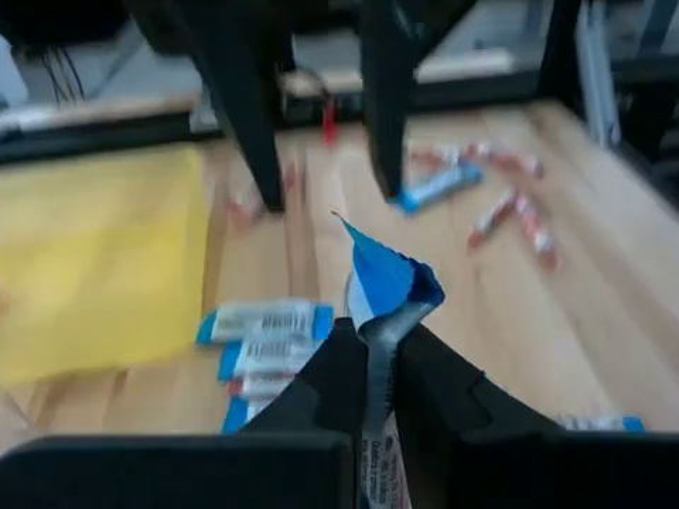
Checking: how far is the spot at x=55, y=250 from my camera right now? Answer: 416 mm
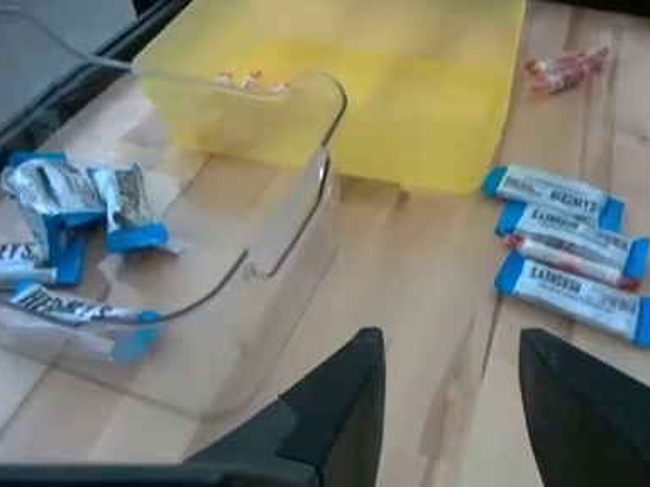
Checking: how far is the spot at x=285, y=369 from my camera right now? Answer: 302 mm
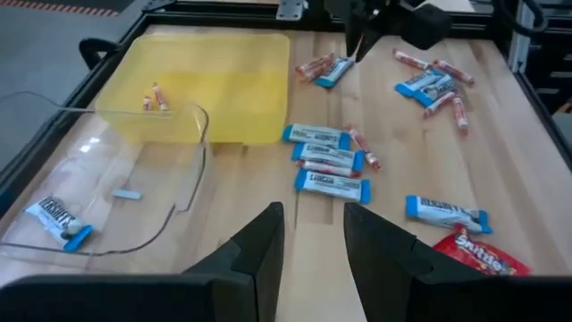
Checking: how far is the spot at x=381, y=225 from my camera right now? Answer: 84 mm
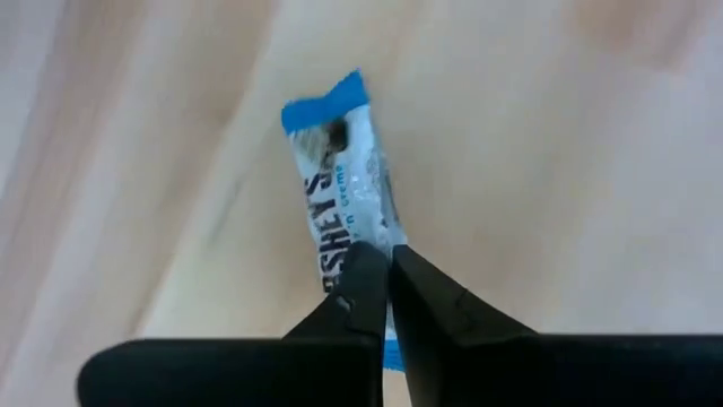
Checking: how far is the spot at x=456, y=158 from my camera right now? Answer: 130 mm
